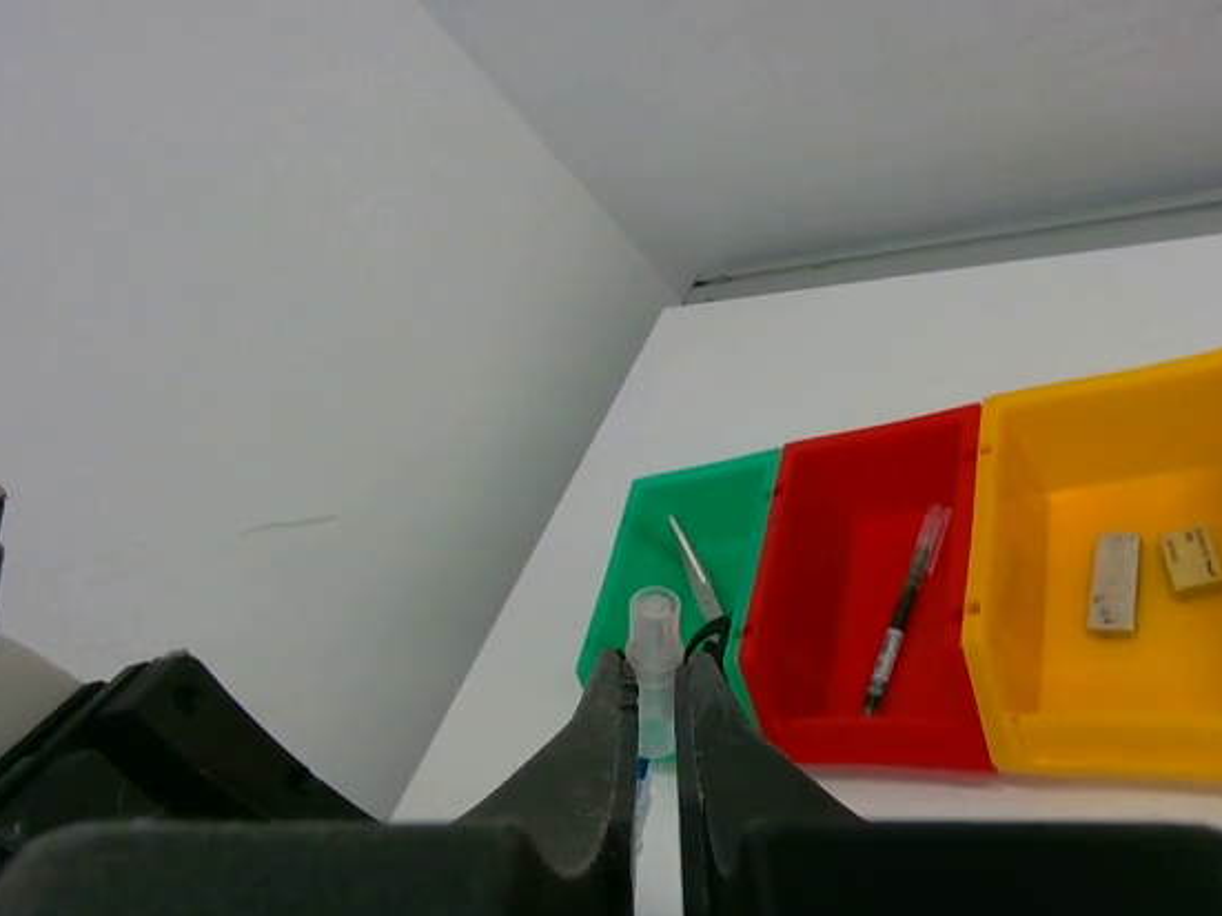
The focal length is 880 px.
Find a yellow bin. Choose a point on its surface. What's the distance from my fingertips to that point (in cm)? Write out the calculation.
Where the fingertips would meet: pixel (660, 675), depth ≈ 14.9 cm
Yellow bin: pixel (1152, 453), depth ≈ 43.7 cm
Ahead = object depth - fingertip depth = 43.7 - 14.9 = 28.8 cm
Right of the fingertips ≈ 24.4 cm
Down from the fingertips ≈ -6.6 cm
Distance = sqrt(ahead^2 + right^2 + down^2) = sqrt(28.8^2 + 24.4^2 + (-6.6)^2) = 38.3 cm
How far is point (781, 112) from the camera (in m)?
0.681
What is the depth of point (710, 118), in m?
0.720
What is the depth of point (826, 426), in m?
0.630
